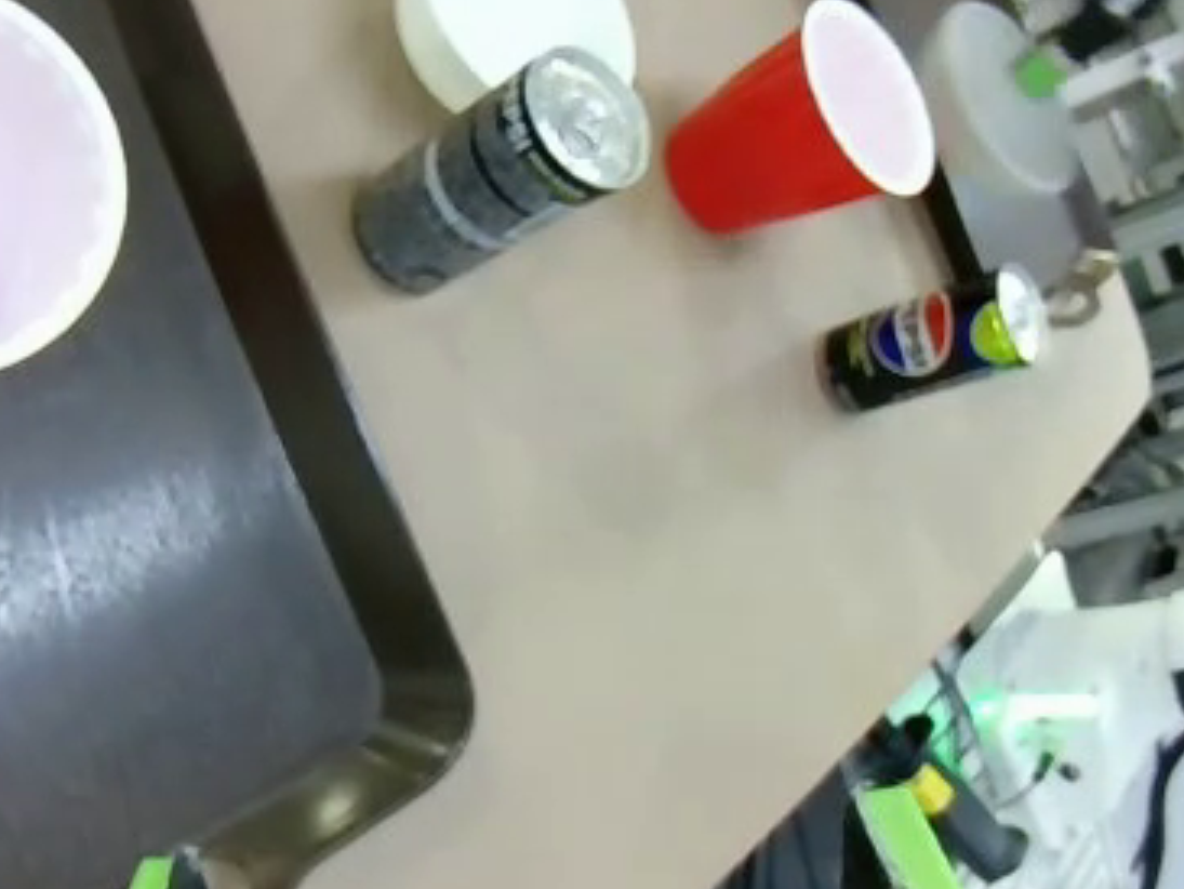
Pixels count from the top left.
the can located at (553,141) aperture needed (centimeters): 4.6
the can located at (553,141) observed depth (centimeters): 36.1
